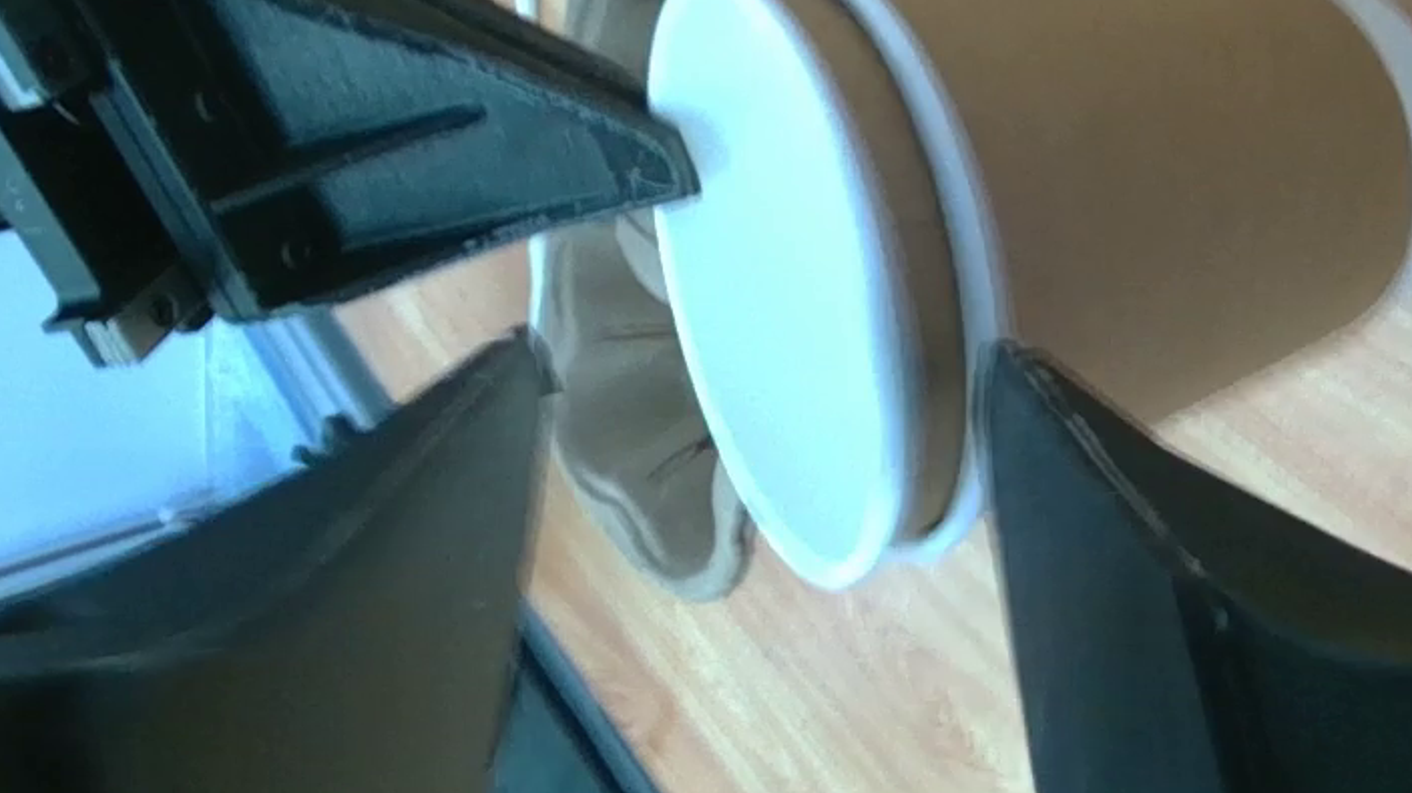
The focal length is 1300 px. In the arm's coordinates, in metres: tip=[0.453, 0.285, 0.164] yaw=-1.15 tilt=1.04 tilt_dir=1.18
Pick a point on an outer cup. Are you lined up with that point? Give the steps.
Outer cup: pixel (1171, 121)
Where the gripper would land if lowered straight down: (848, 345)
Offset right in the image ~ 0.013 m
Offset up in the image ~ 0.024 m
Image right, in the arm's axes = (cos(yaw), sin(yaw)) = (cos(-1.15), sin(-1.15)) = (0.408, -0.913)
Image up, in the arm's axes = (-sin(yaw), cos(yaw)) = (0.913, 0.408)
Move = offset right * image right + offset up * image up = 0.013 * (0.408, -0.913) + 0.024 * (0.913, 0.408) = (0.027, -0.002) m
New position = tip + move = (0.453, 0.285) + (0.027, -0.002) = (0.480, 0.283) m
Distance to move = sqrt(0.027**2 + (-0.002)**2) = 0.027 m
Lined up (within 0.02 m)? 0.027 >= 0.02, so no
